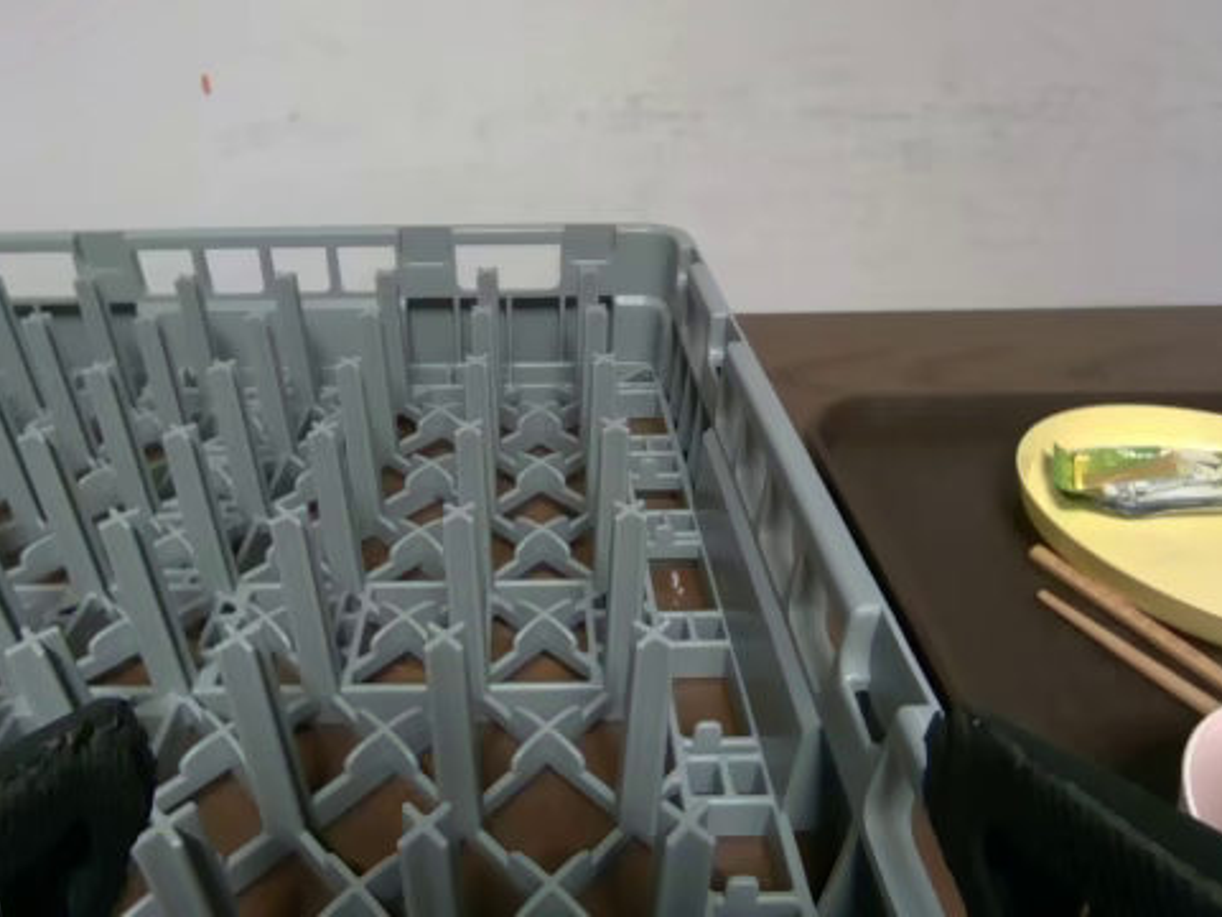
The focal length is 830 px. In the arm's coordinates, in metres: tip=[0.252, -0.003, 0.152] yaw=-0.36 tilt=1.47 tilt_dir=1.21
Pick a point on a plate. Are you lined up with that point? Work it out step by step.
Plate: at (1218, 571)
Where the gripper would land if lowered vertically: below the picture
Gap right in the picture ≈ 0.297 m
Gap up in the picture ≈ 0.211 m
Picture right, in the arm's axes = (cos(yaw), sin(yaw)) = (cos(-0.36), sin(-0.36)) = (0.936, -0.352)
Picture up, in the arm's axes = (-sin(yaw), cos(yaw)) = (0.352, 0.936)
Move = gap right × picture right + gap up × picture up = 0.297 × (0.936, -0.352) + 0.211 × (0.352, 0.936) = (0.352, 0.093) m
Goal = tip + move = (0.252, -0.003) + (0.352, 0.093) = (0.604, 0.090) m
Length of the move = √(0.352² + 0.093²) = 0.364 m
Lined up (within 0.02 m)? 0.364 ≥ 0.02, so no
